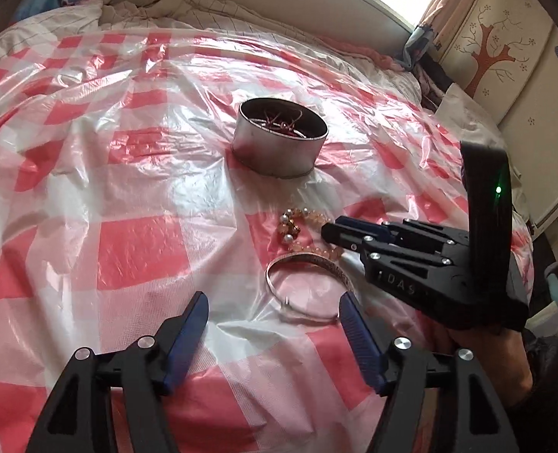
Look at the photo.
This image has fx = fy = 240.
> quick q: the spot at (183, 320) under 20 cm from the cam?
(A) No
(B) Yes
(B) Yes
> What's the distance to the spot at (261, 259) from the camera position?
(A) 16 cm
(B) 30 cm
(A) 16 cm
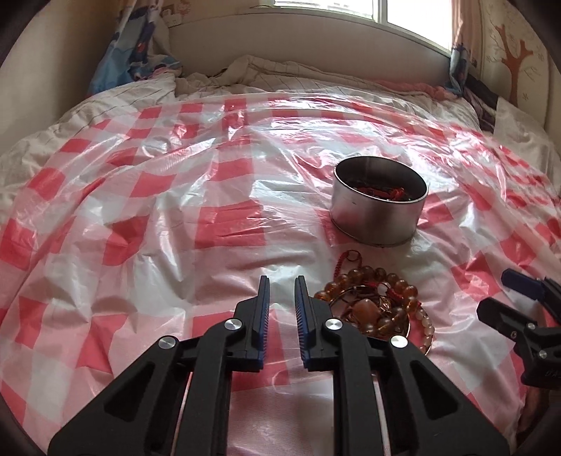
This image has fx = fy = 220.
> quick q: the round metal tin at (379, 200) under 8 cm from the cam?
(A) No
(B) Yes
(A) No
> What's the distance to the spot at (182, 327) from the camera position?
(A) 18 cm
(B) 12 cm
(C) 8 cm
(B) 12 cm
